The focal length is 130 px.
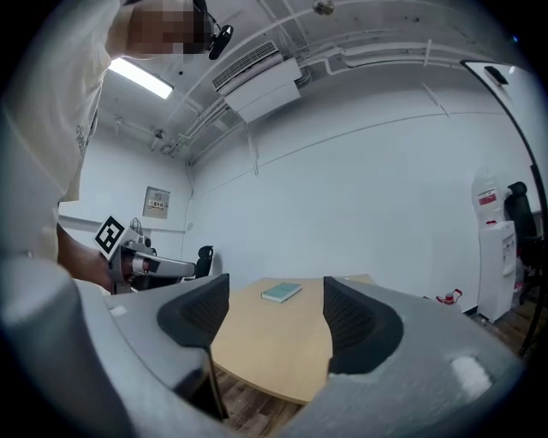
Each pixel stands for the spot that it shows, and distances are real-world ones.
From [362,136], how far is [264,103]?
1216 millimetres

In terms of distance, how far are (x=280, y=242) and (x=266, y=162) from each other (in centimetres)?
100.1

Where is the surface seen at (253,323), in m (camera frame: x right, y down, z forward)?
(-0.088, 0.471, 0.467)

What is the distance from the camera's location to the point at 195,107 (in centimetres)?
142.7

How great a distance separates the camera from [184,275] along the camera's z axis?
0.594 ft

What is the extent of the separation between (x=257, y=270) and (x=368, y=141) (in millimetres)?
1791

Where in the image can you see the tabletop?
(272,338)

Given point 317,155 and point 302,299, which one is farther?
point 317,155

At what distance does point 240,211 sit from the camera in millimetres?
1661

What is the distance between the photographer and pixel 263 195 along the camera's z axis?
151.2cm

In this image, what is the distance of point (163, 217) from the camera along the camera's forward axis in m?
1.905

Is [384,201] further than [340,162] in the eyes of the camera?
No

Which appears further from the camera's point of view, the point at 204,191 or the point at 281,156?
the point at 204,191

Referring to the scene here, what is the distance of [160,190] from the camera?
190.3 centimetres

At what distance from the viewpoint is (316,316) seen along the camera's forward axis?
0.475 metres

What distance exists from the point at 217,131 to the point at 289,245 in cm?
231.9

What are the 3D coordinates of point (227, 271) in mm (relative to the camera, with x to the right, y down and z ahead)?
(-640, 764, 1642)

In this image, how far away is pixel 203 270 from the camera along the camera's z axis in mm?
1405
